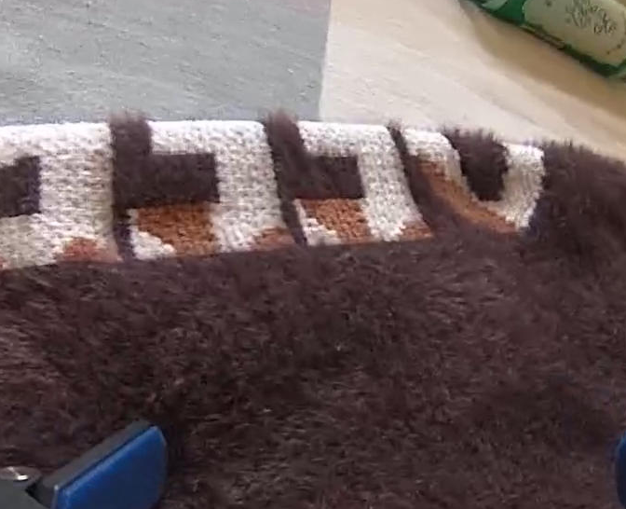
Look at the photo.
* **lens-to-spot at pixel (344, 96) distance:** 270 millimeters.
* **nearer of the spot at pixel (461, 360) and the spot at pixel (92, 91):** The spot at pixel (461, 360).
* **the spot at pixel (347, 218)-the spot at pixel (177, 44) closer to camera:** The spot at pixel (347, 218).
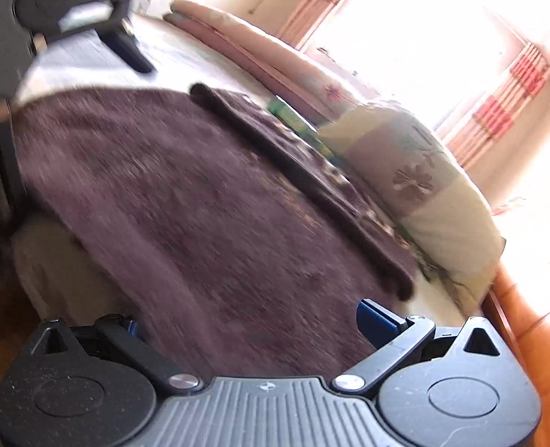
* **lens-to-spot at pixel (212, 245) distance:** 207 millimeters.
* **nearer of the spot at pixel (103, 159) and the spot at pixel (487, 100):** The spot at pixel (103, 159).
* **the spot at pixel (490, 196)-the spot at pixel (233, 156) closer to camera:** The spot at pixel (233, 156).
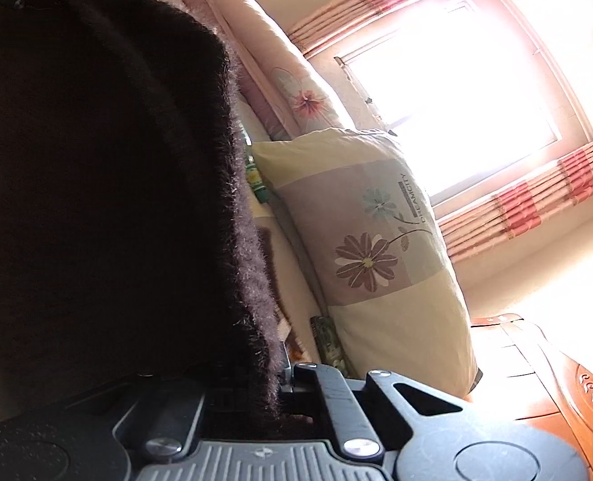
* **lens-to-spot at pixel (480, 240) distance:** 2164 millimeters.
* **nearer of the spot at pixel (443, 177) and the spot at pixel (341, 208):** The spot at pixel (341, 208).
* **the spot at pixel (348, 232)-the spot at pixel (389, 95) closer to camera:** The spot at pixel (348, 232).
